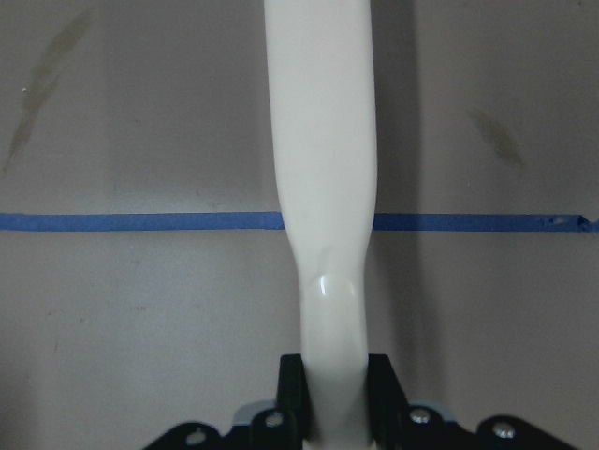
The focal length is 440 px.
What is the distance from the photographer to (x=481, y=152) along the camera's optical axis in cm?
25.1

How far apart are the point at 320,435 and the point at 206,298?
0.427 feet

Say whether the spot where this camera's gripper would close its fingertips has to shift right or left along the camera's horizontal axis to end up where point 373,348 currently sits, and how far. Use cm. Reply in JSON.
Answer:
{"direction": "right", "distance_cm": 3.0}

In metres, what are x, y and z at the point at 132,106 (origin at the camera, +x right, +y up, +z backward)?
(-0.099, 0.069, -0.255)

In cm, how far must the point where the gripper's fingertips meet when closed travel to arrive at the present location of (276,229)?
11.1

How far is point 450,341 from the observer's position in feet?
0.82

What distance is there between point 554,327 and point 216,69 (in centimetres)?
24.6

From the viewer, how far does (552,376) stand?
0.25 meters

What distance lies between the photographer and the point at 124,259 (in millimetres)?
255

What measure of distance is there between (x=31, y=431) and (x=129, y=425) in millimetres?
60

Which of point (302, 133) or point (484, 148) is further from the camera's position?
point (484, 148)

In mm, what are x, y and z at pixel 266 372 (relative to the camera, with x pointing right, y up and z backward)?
(-20, -85, -252)

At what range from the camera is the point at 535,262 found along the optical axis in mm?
251

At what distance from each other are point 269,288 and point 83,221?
0.379 ft

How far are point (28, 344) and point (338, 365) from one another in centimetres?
21.0

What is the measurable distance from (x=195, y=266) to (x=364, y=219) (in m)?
0.13

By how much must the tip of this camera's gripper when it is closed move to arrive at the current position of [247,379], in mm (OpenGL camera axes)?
(-43, -32, -92)

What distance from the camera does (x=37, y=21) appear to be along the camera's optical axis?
0.838 ft

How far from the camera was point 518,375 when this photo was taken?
0.820ft

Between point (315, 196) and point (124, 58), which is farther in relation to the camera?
point (124, 58)

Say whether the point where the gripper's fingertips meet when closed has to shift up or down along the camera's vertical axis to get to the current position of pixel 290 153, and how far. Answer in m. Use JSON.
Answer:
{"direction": "up", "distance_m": 0.083}

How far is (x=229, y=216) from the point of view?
0.25 meters

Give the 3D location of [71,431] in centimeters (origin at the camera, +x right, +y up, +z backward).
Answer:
(-13.6, -12.2, -25.5)

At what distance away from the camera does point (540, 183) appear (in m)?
0.25
